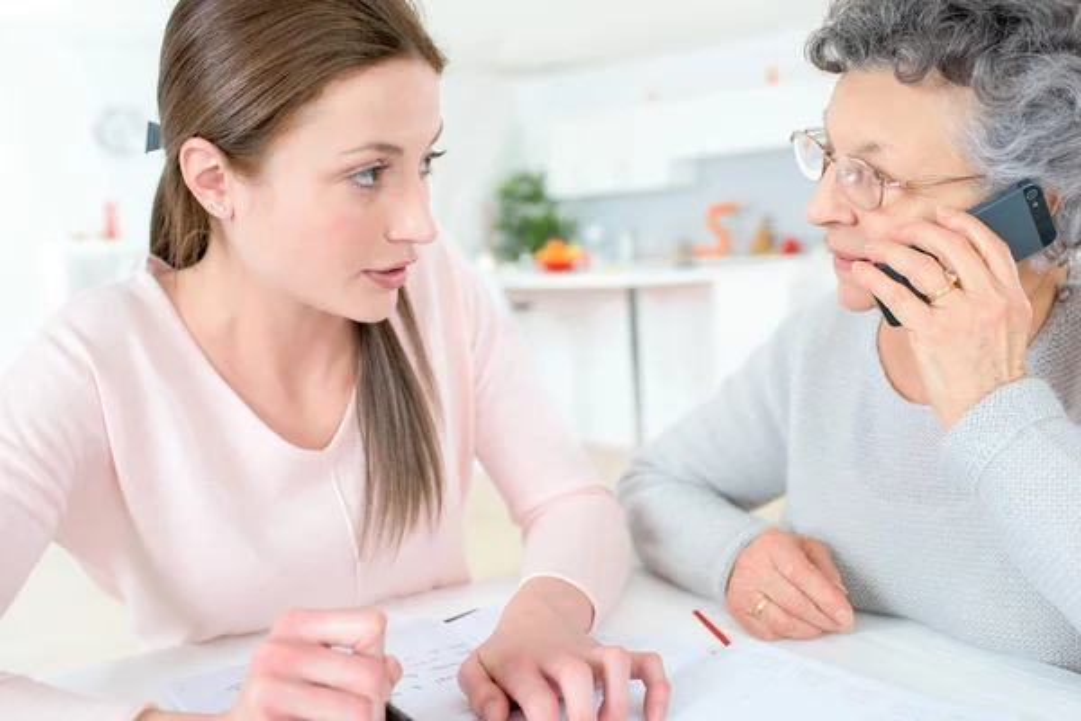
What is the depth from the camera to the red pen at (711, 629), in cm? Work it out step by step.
Edges: (693, 610), (730, 645)
Actual size across the line of sight ≈ 5.2 cm
Apparent size = √((730 - 693)² + (645 - 610)²) = 51 px
Focal length ≈ 1130 px
Depth = focal length · actual size / apparent size = 1130 · 5.2 / 51 = 115.2 cm
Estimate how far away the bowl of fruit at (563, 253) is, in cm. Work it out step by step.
Edges: (533, 256), (587, 256)
Actual size across the line of sight ≈ 30.8 cm
Apparent size = 587 - 533 = 54 px
Depth = focal length · actual size / apparent size = 1130 · 30.8 / 54 = 644.5 cm
